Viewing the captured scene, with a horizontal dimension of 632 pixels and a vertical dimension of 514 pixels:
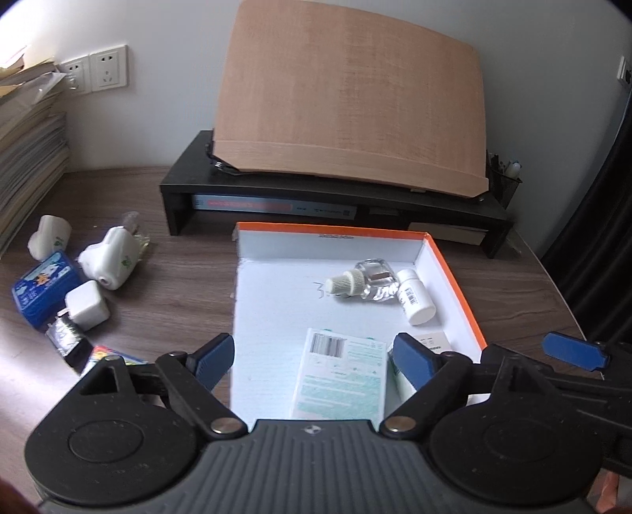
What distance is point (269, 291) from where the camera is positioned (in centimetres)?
30.8

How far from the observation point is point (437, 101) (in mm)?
347

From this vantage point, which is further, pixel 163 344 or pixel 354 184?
pixel 354 184

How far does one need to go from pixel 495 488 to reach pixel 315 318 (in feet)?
0.855

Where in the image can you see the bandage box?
[342, 380]

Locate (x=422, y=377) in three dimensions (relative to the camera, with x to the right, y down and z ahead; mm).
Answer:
(43, 42, 105)

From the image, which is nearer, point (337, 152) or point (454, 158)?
point (337, 152)

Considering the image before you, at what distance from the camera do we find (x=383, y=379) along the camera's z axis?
21.9 centimetres

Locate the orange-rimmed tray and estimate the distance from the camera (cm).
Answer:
(434,271), 32.6 cm

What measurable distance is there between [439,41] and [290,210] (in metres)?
0.365

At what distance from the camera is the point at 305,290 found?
1.040ft

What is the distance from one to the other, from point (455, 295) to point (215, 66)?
485 millimetres

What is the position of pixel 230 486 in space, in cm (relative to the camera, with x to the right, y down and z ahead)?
(-1.5, 3.9, 4.1)

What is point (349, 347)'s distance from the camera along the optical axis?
0.237m

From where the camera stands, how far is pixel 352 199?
0.334 metres

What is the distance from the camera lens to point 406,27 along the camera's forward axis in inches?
12.43

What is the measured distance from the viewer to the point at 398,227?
426 mm

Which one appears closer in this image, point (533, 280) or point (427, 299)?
point (427, 299)

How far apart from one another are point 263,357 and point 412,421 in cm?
20.9
